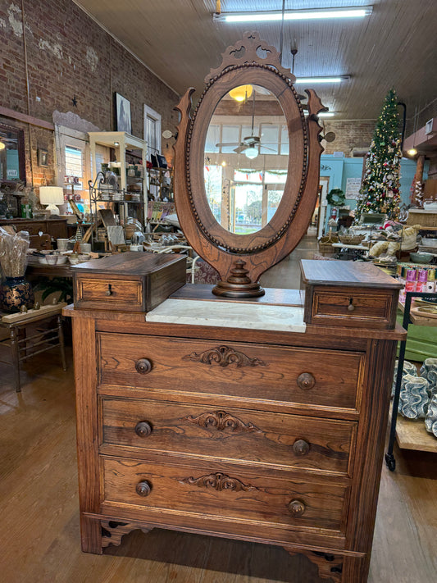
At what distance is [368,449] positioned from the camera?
4.32ft

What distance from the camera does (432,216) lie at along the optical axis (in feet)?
15.2

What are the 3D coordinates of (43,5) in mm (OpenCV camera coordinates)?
(-2489, -4078, 5633)

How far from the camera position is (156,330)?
1363 millimetres

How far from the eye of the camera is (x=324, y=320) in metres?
1.26

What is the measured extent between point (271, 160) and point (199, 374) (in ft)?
2.80

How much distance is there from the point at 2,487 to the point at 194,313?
1477mm

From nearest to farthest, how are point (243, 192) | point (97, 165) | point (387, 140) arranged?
point (243, 192), point (97, 165), point (387, 140)

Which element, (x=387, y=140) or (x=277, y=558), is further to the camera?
(x=387, y=140)

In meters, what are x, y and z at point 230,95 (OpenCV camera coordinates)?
(0.05, -0.74, 1.50)

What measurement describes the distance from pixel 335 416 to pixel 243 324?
1.44 ft

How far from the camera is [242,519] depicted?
1.45 metres

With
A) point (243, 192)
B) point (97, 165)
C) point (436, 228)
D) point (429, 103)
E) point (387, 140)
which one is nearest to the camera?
point (243, 192)

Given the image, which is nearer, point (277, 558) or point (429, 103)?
point (277, 558)

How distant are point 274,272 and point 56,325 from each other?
5.32 m

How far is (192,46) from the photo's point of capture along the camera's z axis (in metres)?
8.02

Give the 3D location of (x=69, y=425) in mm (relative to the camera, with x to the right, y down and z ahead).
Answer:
(-958, 858, 2537)

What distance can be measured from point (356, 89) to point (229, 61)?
35.8 ft

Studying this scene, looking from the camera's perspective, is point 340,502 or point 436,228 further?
point 436,228

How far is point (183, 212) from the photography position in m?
1.59

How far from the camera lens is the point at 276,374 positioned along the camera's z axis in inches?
52.2

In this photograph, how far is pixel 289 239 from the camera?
1535 mm

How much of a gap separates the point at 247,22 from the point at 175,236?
3.99 m
